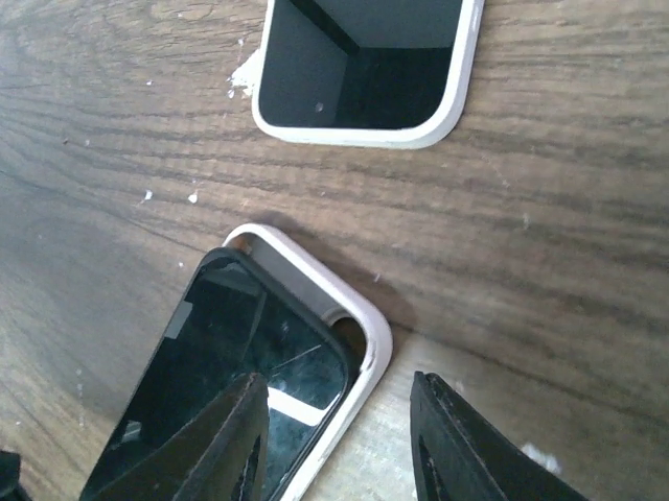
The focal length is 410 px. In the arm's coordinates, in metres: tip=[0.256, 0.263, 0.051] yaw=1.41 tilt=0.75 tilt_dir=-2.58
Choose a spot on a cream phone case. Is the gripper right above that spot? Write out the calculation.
Cream phone case: at (374, 340)
Spot straight below the gripper: (395, 373)
Offset right in the image ~ -0.003 m
Offset up in the image ~ 0.010 m
Image right, in the arm's axes = (cos(yaw), sin(yaw)) = (cos(1.41), sin(1.41)) = (0.160, 0.987)
Image up, in the arm's axes = (-sin(yaw), cos(yaw)) = (-0.987, 0.160)
Move = offset right * image right + offset up * image up = -0.003 * (0.160, 0.987) + 0.010 * (-0.987, 0.160) = (-0.010, -0.001) m
Target = tip + move = (0.256, 0.263) + (-0.010, -0.001) = (0.246, 0.262) m
Length of the move = sqrt((-0.010)**2 + (-0.001)**2) = 0.010 m
Lined up (within 0.02 m)? 0.010 < 0.02, so yes
